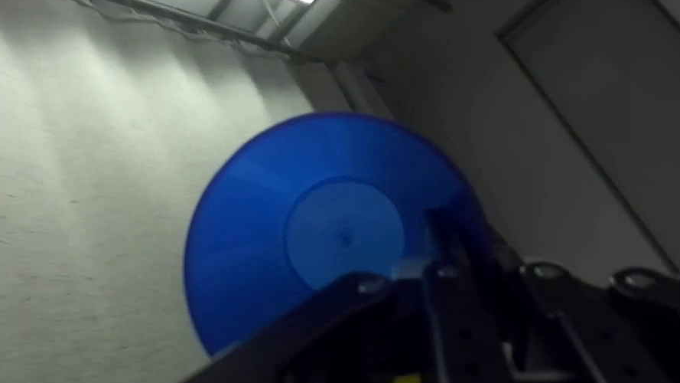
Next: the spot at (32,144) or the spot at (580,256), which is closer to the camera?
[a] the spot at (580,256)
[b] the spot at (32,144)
[b]
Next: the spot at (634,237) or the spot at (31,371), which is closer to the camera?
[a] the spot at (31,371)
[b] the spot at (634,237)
[a]
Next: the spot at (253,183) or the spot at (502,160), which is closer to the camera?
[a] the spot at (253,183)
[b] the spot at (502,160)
[a]
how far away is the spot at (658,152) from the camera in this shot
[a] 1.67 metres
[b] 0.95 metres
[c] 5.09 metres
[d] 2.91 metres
[d]
